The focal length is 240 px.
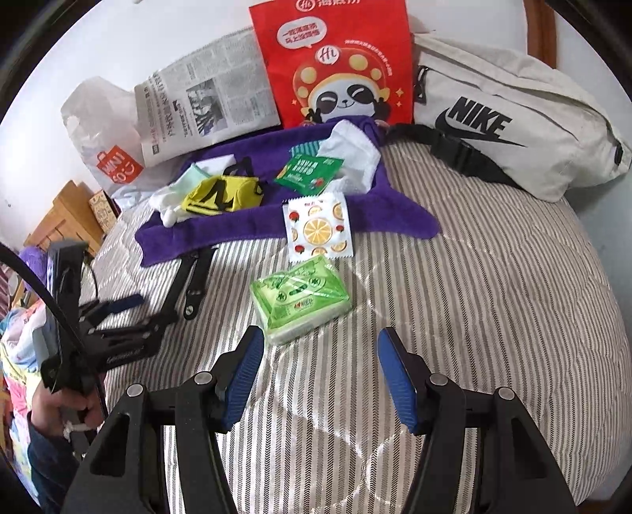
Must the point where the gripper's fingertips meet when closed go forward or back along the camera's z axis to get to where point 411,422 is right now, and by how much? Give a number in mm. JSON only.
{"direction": "back", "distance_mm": 65}

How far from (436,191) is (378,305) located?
0.565 ft

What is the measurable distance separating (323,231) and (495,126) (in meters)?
0.275

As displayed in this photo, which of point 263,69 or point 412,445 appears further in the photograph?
point 263,69

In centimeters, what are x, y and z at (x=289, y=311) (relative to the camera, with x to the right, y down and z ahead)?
(-2.5, 3.4, 19.0)

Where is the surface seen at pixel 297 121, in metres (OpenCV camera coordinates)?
(-0.040, -0.250, 0.359)

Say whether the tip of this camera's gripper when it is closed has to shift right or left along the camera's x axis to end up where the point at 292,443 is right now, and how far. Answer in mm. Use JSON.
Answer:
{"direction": "left", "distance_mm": 22}

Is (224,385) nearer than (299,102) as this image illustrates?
Yes

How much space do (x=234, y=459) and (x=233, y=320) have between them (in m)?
0.129

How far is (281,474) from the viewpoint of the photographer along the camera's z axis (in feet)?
0.433

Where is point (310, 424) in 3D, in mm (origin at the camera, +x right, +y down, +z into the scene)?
(-8, 116, 153)

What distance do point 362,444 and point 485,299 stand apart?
0.157 metres

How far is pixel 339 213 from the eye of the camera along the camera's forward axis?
22.2 cm

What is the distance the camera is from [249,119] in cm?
35.3

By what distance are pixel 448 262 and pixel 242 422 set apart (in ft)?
0.753

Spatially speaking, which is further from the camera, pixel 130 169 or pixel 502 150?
pixel 130 169

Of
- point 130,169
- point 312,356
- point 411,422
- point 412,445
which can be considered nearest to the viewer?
point 411,422

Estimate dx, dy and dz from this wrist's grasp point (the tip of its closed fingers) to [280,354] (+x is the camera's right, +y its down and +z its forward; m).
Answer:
(-0.035, 0.035, 0.062)

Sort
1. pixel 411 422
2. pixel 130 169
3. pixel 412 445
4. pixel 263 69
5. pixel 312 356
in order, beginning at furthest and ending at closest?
pixel 130 169, pixel 263 69, pixel 312 356, pixel 412 445, pixel 411 422

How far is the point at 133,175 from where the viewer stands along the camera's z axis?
352mm

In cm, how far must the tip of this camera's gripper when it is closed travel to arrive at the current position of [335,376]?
6.3

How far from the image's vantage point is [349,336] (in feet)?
0.622

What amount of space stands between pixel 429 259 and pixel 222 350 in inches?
8.28

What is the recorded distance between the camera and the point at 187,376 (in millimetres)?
190

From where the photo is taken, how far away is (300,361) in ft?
0.606

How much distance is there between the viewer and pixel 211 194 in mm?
301

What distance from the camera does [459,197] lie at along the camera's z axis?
25.6 centimetres
